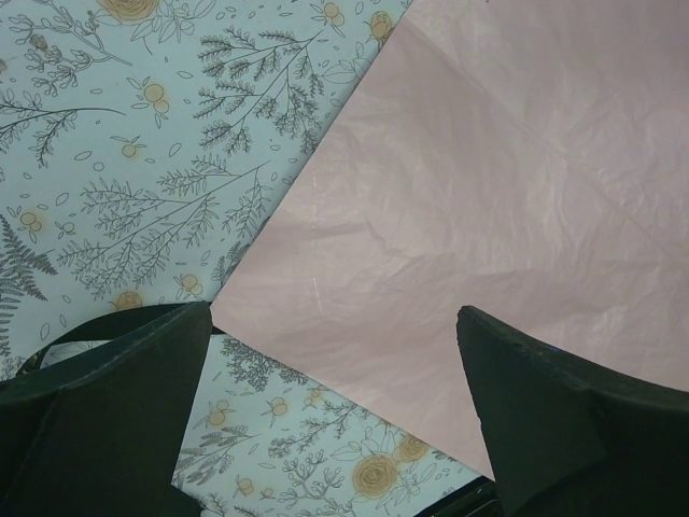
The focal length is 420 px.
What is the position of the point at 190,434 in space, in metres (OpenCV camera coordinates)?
(-0.109, 0.129, 0.314)

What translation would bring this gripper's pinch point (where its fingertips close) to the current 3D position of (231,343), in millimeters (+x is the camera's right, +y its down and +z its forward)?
(-76, 42, 164)

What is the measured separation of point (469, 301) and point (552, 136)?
15.6 cm

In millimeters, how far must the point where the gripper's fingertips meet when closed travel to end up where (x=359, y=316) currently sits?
179

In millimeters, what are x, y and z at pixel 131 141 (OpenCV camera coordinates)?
(-138, -82, 283)

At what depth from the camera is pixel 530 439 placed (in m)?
0.094

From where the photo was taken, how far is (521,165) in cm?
35.0

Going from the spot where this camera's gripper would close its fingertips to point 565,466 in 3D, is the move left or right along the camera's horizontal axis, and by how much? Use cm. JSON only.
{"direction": "right", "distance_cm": 4.5}

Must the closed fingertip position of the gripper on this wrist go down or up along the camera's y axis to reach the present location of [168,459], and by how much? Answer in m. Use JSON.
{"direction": "down", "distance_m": 0.036}

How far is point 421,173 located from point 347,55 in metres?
0.104

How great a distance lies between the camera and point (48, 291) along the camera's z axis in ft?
0.924

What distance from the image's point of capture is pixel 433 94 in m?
0.325

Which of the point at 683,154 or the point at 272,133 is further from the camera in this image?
the point at 683,154

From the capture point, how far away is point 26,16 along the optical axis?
0.858 feet

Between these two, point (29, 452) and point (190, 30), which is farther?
point (190, 30)

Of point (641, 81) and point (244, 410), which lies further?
point (641, 81)

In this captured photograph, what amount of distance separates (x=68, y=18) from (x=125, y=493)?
29.8 cm

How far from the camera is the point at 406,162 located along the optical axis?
12.87 inches

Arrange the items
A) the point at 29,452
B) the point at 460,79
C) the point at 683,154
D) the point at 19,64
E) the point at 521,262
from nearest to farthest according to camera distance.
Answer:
the point at 29,452, the point at 19,64, the point at 460,79, the point at 521,262, the point at 683,154

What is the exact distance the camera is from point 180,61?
0.284 m

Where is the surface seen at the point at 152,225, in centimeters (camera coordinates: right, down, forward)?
(-12.7, -2.6, 29.2)

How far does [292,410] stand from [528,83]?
0.326m

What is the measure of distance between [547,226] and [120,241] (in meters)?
0.338

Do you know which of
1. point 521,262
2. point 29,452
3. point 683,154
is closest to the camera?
point 29,452

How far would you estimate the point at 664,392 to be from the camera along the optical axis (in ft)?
0.246

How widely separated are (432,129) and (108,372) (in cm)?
30.0

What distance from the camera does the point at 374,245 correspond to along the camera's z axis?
1.064 ft
